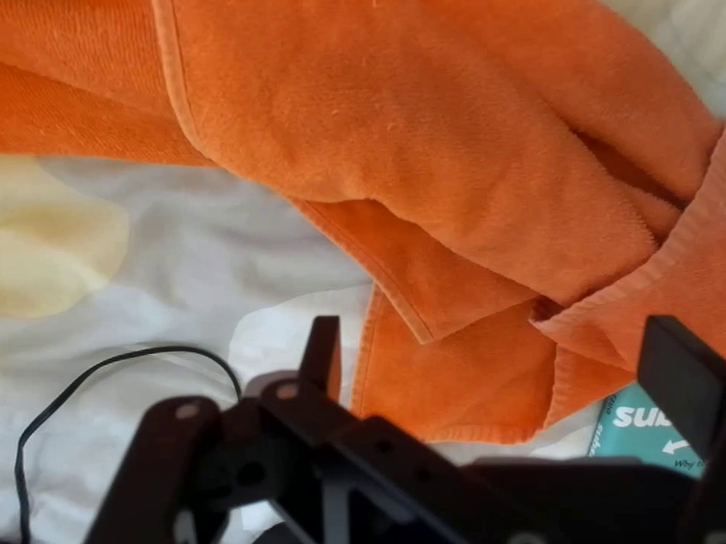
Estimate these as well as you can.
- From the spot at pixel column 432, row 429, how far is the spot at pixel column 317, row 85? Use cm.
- 23.8 centimetres
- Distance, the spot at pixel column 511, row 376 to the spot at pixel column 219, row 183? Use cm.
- 22.2 centimetres
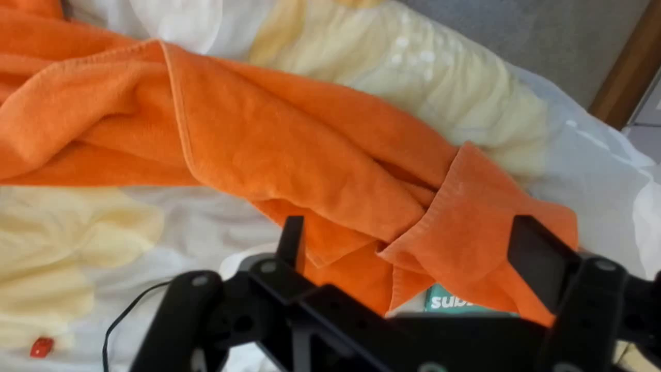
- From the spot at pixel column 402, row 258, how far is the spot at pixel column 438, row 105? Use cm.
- 18.7 centimetres
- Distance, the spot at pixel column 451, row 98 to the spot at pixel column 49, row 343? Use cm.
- 53.6 centimetres
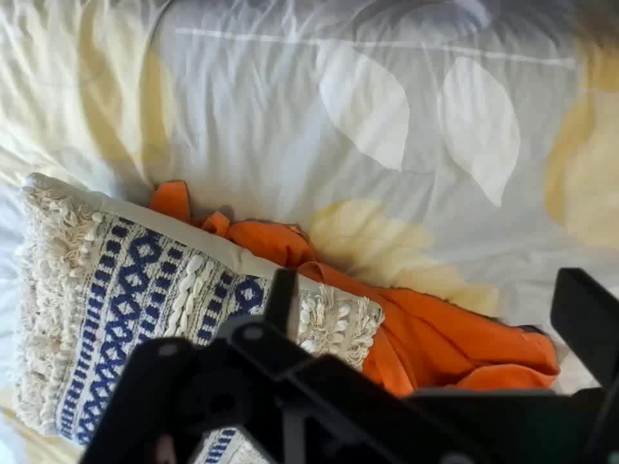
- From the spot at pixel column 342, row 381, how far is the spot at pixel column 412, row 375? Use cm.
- 65.9 centimetres
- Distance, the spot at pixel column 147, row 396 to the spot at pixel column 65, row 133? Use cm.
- 67.7 centimetres
